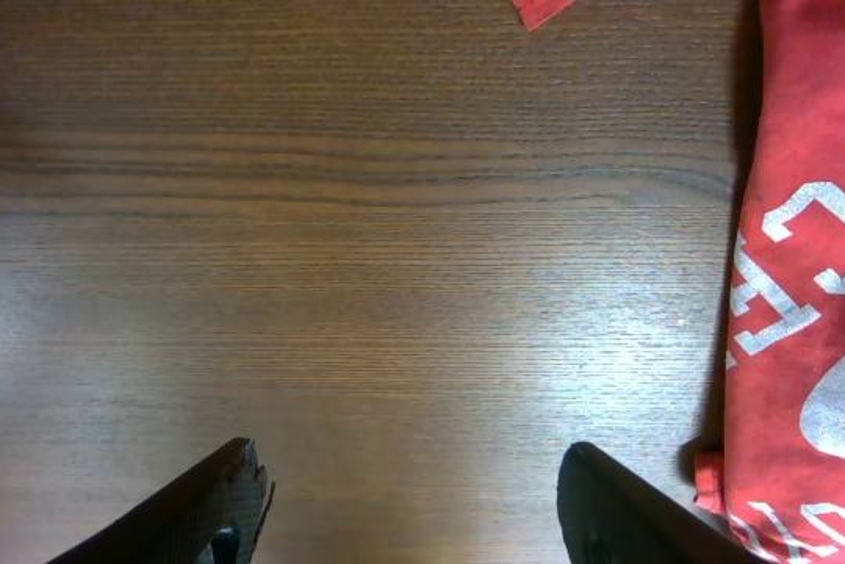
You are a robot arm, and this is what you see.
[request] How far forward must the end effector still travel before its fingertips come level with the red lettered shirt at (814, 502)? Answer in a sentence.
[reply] The red lettered shirt lies ahead of the gripper tips, along the gripper axis, by 10.0 centimeters.
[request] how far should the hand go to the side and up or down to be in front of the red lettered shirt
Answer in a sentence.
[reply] Along its own axes, the gripper should go toward the red lettered shirt by 18.9 centimeters right and 12.0 centimeters down.
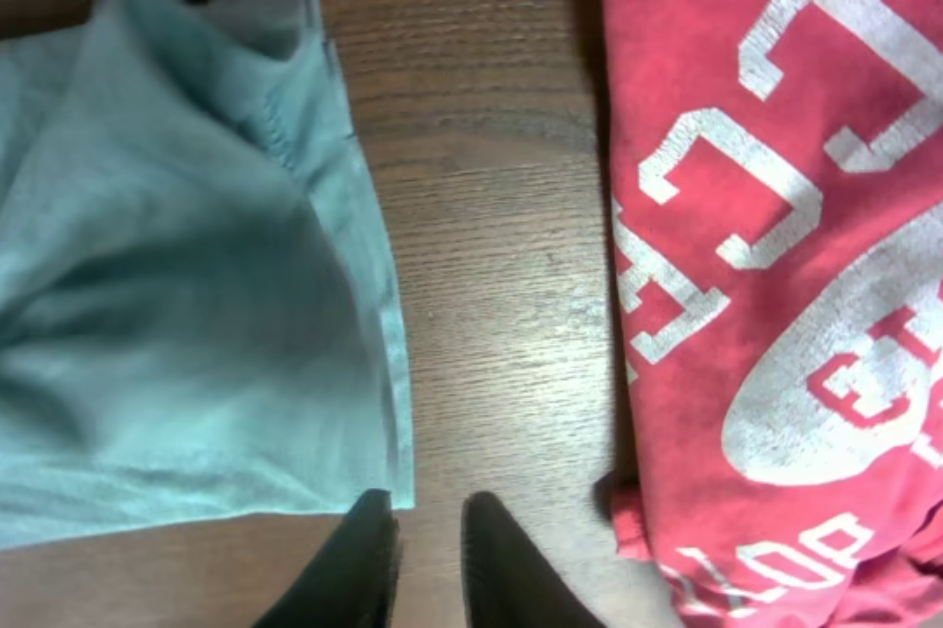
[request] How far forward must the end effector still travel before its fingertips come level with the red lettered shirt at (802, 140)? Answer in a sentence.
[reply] The red lettered shirt lies ahead of the gripper tips, along the gripper axis, by 7.9 centimeters.
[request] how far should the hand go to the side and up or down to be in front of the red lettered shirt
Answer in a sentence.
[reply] Along its own axes, the gripper should go toward the red lettered shirt by 9.7 centimeters right and 5.2 centimeters up.
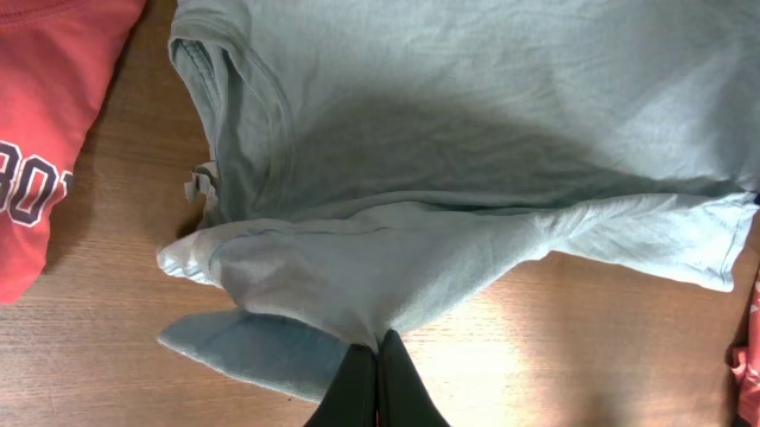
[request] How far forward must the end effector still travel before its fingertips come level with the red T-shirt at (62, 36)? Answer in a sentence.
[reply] The red T-shirt at (62, 36) lies ahead of the gripper tips, along the gripper axis, by 17.5 centimeters.
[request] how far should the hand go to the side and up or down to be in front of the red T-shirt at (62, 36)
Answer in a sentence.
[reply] Along its own axes, the gripper should go toward the red T-shirt at (62, 36) by 18.6 centimeters left and 6.8 centimeters up.
